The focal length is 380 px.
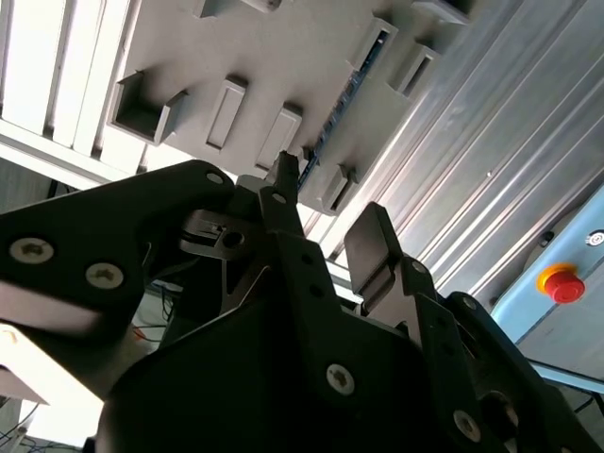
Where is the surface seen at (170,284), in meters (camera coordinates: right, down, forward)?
(-0.415, 0.194, 1.185)

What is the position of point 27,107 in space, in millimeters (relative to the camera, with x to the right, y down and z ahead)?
(-222, -95, 301)

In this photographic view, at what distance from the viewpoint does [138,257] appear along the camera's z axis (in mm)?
74

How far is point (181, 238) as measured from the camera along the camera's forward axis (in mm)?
103

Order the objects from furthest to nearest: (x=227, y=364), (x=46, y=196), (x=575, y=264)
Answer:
(x=46, y=196), (x=575, y=264), (x=227, y=364)

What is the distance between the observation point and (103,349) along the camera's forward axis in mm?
68

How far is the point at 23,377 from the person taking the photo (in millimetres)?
70

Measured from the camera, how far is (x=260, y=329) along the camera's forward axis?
7.6 centimetres

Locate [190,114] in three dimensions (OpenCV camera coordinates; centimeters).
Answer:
(-8.8, -8.7, 29.8)

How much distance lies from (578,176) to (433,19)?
201 millimetres

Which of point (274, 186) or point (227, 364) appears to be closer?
point (227, 364)

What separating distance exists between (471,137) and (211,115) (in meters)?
0.215

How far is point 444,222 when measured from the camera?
1.179ft

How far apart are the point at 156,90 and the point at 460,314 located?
0.884 ft

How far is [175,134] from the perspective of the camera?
30.7 cm

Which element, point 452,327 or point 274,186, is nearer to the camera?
point 452,327

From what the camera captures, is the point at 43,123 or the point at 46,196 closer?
the point at 43,123

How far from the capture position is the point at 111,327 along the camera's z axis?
66 mm

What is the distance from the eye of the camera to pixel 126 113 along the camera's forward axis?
27.7 cm

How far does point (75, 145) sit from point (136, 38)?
11.3cm

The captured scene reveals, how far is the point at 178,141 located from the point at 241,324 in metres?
0.266

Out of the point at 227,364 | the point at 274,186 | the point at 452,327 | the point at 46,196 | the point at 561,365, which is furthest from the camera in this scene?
the point at 46,196

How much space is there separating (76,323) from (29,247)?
0.053 feet
